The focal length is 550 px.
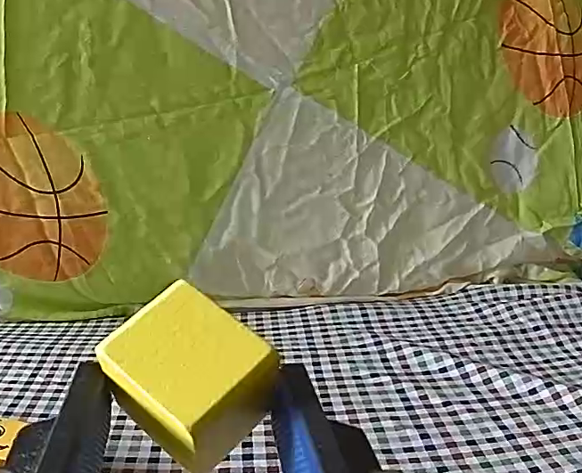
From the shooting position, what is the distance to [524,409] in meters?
0.336

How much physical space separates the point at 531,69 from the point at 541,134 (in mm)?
67

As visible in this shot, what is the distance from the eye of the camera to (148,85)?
446 mm

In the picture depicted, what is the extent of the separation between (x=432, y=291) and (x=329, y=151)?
17.9cm

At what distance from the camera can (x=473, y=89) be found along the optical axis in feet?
1.687

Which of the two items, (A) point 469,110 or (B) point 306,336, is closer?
(B) point 306,336

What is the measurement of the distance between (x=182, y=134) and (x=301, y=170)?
4.38 inches

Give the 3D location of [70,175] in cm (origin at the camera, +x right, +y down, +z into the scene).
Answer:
(-18.9, -5.3, 44.6)

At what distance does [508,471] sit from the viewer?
272 mm

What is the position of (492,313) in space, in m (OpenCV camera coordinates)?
(0.189, 0.070, 0.482)

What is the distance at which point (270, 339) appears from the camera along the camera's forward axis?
463 millimetres

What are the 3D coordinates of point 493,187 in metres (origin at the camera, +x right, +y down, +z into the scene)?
(0.210, -0.049, 0.538)

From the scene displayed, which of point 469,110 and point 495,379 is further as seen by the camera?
point 469,110

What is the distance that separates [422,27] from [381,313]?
0.898 ft

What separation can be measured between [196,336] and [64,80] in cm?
39.6

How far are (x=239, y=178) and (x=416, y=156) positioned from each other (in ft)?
0.564

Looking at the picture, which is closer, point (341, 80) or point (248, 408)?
point (248, 408)

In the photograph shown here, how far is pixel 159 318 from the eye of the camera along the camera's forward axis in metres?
0.107

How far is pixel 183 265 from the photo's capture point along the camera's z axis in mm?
488

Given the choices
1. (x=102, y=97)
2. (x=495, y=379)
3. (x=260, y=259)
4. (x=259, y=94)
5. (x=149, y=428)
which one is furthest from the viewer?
(x=260, y=259)

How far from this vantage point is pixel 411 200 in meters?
0.521

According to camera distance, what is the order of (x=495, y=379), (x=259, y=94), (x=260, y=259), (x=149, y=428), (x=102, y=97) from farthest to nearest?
(x=260, y=259)
(x=259, y=94)
(x=102, y=97)
(x=495, y=379)
(x=149, y=428)

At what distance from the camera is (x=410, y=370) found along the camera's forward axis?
0.406 metres
